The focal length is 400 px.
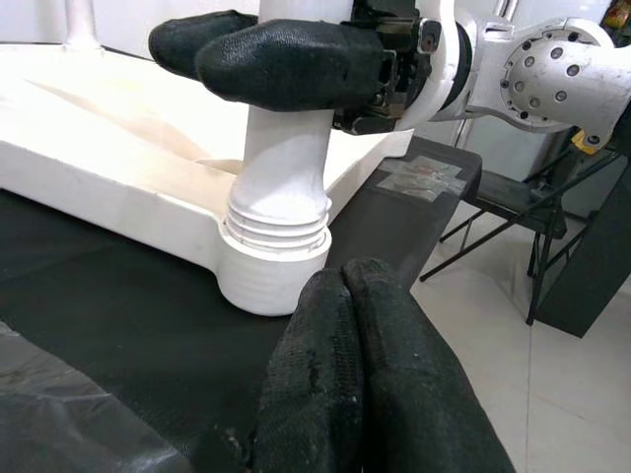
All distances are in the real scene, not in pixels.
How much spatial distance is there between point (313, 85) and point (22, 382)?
151mm

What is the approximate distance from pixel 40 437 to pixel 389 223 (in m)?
0.27

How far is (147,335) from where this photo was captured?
0.590ft

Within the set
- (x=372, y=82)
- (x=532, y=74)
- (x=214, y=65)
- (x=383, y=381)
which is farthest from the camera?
(x=532, y=74)

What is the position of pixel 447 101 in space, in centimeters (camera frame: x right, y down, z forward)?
(6.7, -7.1, 21.5)

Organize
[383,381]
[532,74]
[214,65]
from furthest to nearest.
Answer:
[532,74], [214,65], [383,381]

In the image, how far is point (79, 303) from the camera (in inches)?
7.43

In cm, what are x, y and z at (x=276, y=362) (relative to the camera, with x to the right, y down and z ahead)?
(-0.8, 2.1, 6.7)

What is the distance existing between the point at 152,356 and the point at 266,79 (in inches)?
4.91

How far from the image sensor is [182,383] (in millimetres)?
162

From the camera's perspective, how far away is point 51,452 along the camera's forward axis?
0.13 metres

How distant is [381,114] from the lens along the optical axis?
0.18 meters

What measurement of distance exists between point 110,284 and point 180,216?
0.05 metres

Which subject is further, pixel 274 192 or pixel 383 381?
pixel 274 192

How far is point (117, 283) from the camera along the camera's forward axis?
0.20 m

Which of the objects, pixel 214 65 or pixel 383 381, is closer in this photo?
pixel 383 381

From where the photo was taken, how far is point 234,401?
16.1 centimetres

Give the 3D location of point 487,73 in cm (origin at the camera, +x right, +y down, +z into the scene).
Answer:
(9.3, -9.0, 22.5)

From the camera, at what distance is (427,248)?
12.39 inches

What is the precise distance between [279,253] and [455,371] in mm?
138

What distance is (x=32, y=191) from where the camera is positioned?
0.26 m

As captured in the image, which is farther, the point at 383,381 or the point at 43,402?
the point at 43,402

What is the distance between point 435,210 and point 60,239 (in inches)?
11.82
